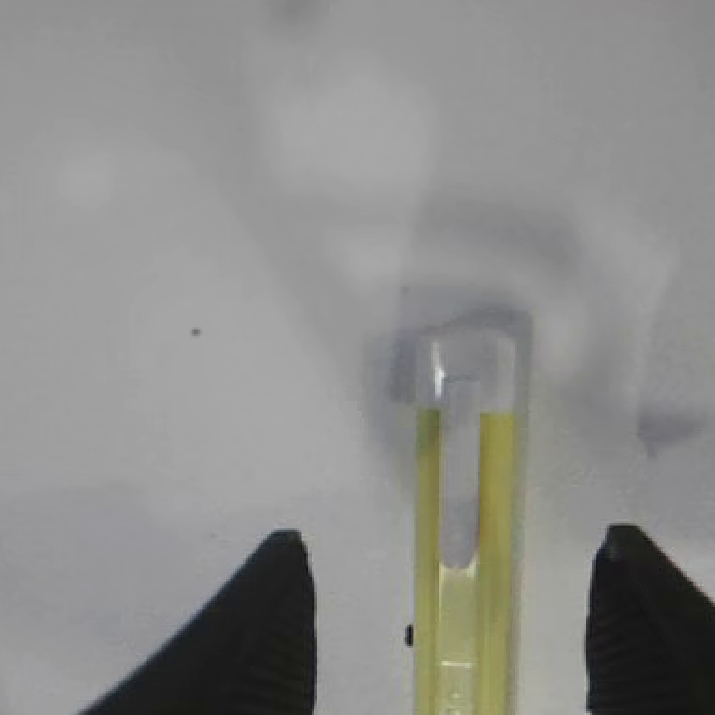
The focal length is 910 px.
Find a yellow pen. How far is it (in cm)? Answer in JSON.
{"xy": [469, 374], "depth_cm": 15.0}
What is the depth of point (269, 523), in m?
0.16
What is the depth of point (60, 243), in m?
0.16
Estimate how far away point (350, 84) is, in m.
0.15
